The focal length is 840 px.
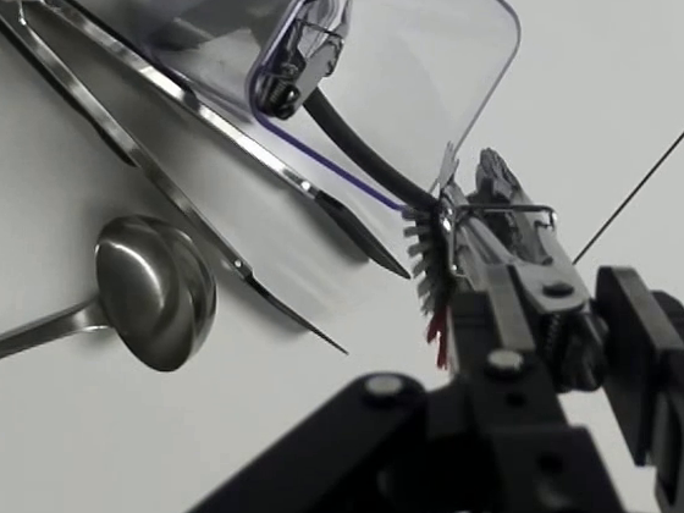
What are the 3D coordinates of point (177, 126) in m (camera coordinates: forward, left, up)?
(0.481, 0.092, 0.074)

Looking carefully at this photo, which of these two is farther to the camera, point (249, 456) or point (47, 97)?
point (249, 456)

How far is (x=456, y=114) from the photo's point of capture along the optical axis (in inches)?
22.46

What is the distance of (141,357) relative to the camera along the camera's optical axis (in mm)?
476

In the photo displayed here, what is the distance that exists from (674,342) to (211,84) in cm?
35.3

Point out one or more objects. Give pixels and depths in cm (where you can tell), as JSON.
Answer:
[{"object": "brush", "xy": [431, 263]}, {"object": "plastic holder", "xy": [422, 49], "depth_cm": 54.0}]

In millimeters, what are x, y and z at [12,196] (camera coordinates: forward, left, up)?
(451, 171, 32)

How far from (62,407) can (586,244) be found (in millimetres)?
423

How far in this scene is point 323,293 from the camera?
1.873 ft

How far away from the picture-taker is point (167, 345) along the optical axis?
467 millimetres

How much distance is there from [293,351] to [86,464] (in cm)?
14.6

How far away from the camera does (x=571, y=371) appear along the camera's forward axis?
0.526 ft

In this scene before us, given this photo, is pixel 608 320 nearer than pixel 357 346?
Yes

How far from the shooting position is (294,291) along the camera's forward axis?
0.560 meters

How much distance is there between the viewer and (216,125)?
18.74 inches

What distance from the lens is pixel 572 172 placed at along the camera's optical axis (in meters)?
0.650

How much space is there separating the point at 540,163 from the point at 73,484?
39.2cm

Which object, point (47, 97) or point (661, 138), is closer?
point (47, 97)
